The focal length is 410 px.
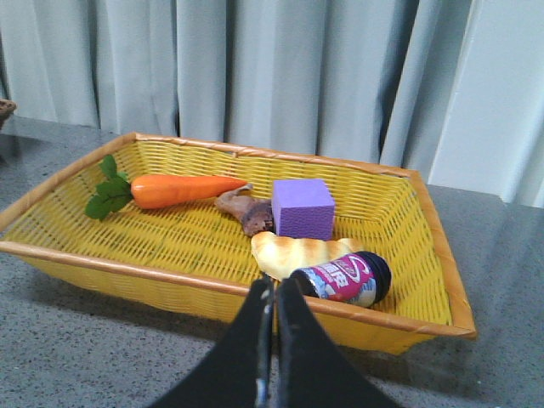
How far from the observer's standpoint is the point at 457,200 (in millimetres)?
641

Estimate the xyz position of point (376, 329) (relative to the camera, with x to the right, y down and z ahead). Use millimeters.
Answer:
(70, 94, 292)

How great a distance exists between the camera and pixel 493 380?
0.34 meters

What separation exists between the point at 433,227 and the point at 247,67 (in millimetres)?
414

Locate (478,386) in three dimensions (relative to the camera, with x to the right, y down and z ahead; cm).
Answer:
(16.2, 15.2, 33.3)

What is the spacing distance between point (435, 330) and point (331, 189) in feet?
0.90

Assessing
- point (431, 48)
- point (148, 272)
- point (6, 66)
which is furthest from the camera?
point (6, 66)

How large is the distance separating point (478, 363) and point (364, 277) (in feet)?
0.39

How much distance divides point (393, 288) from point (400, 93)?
336 millimetres

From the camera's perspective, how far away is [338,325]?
30.0 cm

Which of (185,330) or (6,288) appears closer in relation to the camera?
(185,330)

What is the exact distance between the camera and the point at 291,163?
0.54 meters

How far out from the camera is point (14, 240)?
0.36 meters

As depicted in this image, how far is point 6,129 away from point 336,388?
816 mm

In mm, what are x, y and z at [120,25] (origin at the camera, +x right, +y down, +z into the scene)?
(-236, -259, 639)

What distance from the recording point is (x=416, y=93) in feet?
2.05

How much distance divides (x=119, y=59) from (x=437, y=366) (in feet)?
2.01

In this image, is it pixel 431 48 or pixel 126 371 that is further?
pixel 431 48

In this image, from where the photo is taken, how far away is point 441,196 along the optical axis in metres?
0.65

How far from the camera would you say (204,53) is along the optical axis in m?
0.65

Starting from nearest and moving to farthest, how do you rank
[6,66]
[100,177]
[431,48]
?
[100,177] < [431,48] < [6,66]

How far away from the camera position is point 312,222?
0.44 meters

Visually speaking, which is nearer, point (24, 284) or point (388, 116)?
point (24, 284)
